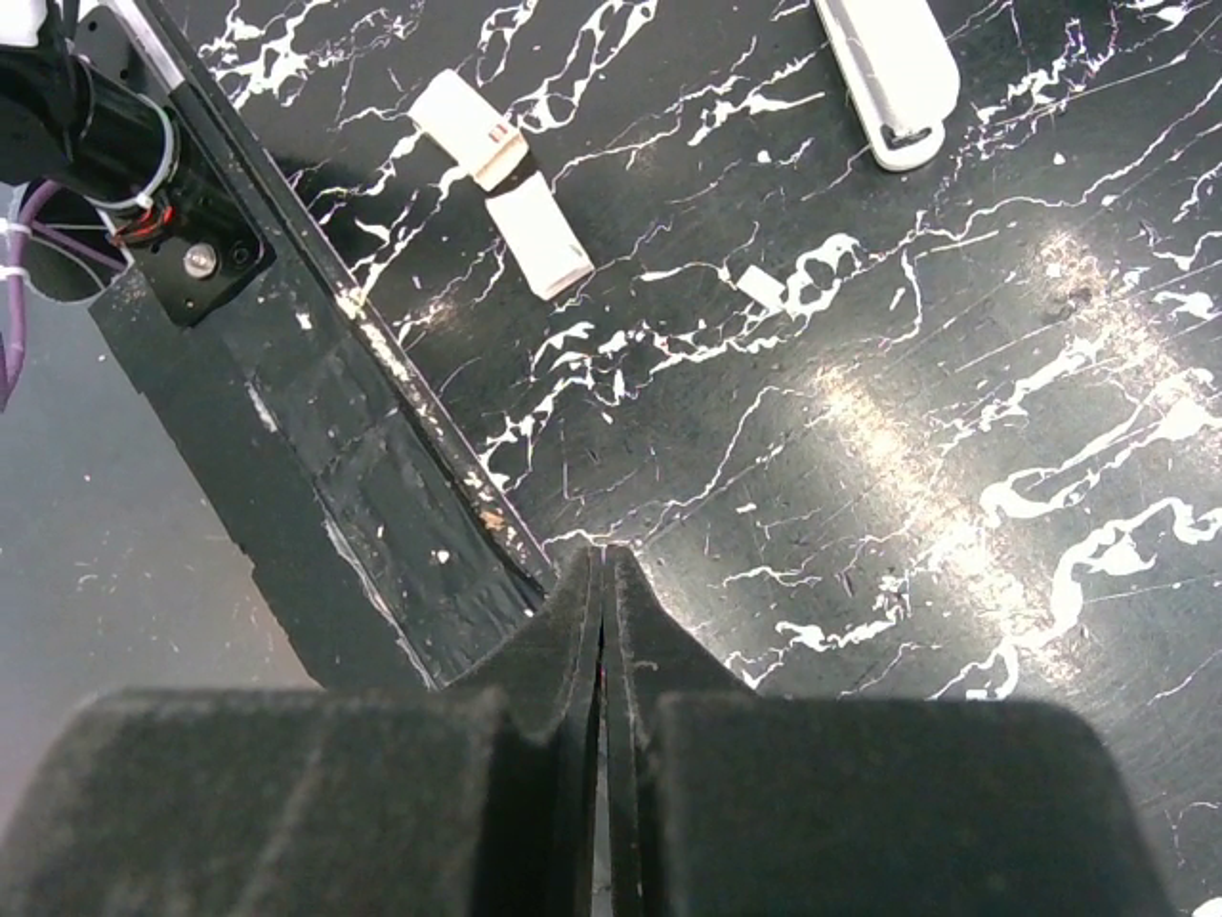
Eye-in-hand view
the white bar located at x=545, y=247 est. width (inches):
1.1
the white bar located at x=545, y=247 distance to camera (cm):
35.4
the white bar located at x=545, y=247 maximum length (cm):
5.4
